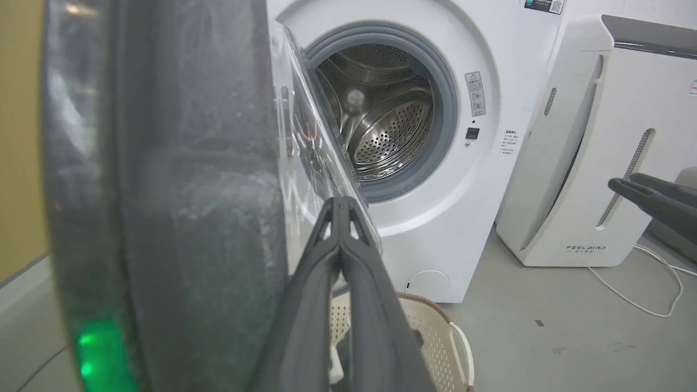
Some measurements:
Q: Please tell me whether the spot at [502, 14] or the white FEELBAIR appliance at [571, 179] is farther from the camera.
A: the white FEELBAIR appliance at [571, 179]
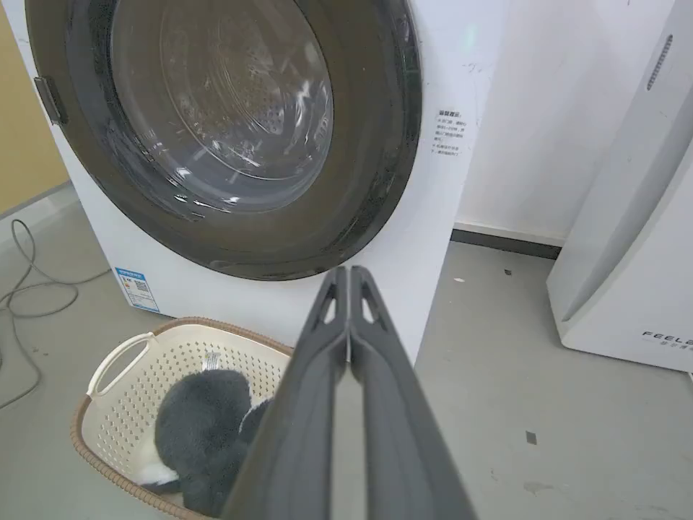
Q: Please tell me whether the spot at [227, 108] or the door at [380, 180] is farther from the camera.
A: the spot at [227, 108]
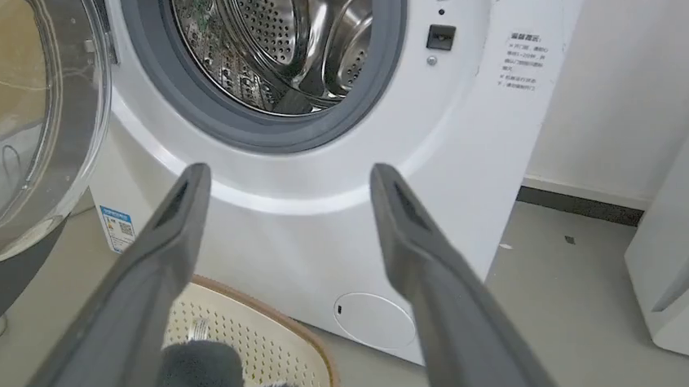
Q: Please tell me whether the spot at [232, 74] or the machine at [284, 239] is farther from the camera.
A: the spot at [232, 74]
